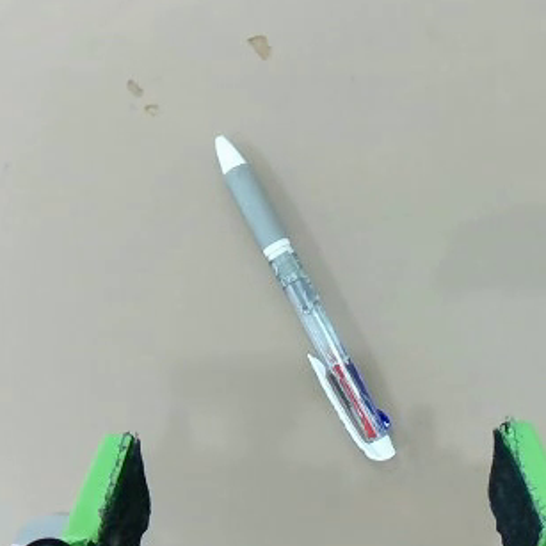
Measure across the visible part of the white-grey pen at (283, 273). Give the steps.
True size ≈ 13.8 cm
Opposite edges: (215, 148), (386, 460)
Size in pixels = √((386 − 215)² + (460 − 148)²) = 356 px
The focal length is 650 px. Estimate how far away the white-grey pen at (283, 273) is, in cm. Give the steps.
Distance = focal length × true size ÷ size in pixels = 650 × 13.8 ÷ 356 = 25.2 cm
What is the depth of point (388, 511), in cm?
23.5
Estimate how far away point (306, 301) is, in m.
0.241
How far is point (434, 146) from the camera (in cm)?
24.9
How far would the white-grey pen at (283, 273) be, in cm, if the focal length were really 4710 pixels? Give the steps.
Distance = focal length × true size ÷ size in pixels = 4710 × 13.8 ÷ 356 = 182.6 cm
